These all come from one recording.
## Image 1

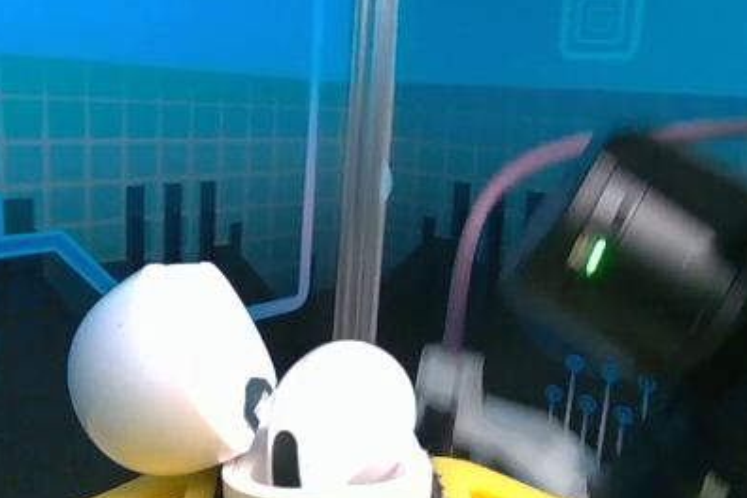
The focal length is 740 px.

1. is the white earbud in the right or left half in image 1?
left
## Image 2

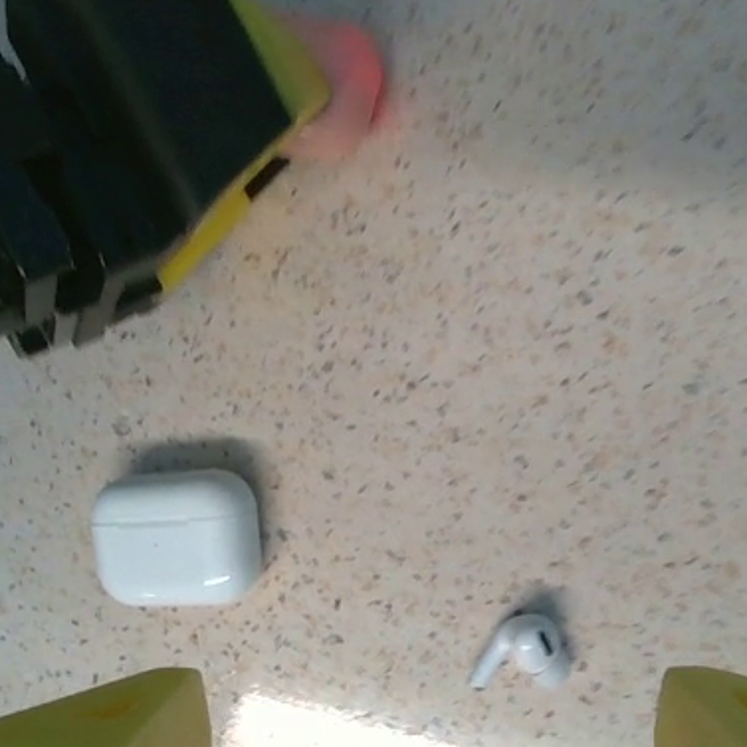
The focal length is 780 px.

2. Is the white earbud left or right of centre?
right
